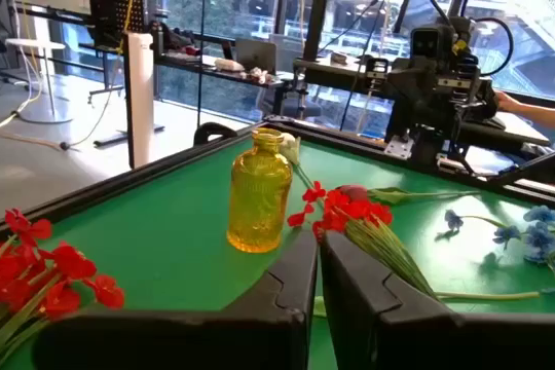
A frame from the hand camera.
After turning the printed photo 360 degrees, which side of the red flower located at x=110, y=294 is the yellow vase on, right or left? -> right
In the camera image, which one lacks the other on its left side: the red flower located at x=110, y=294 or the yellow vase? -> the red flower
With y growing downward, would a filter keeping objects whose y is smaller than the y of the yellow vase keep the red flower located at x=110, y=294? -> no
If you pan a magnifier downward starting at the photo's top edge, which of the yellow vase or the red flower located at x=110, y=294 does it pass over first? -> the yellow vase
